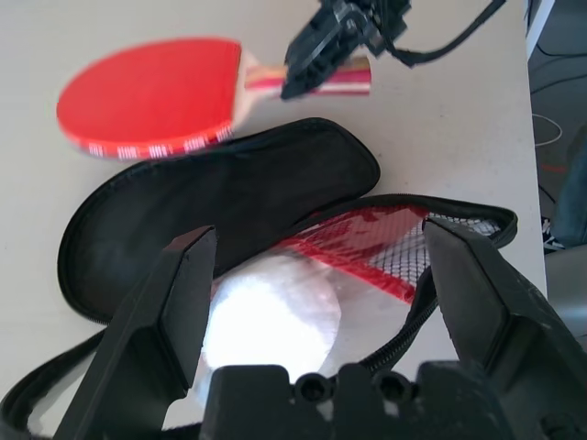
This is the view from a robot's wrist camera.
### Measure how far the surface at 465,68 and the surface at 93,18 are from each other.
0.560 m.

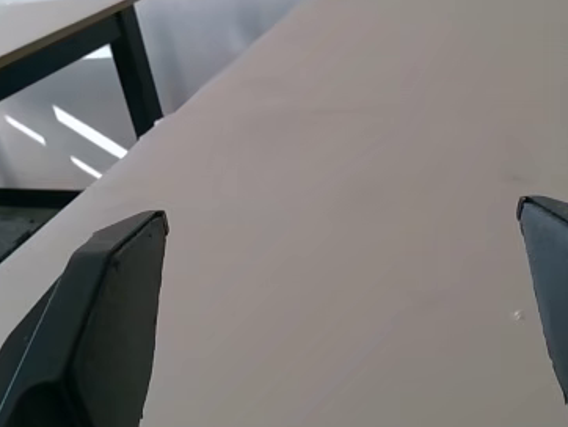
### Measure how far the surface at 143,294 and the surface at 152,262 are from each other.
0.008 m.

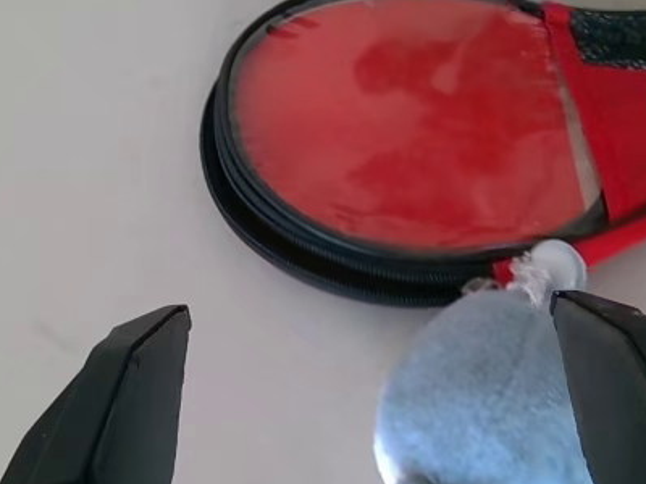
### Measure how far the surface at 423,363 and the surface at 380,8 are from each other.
0.212 m.

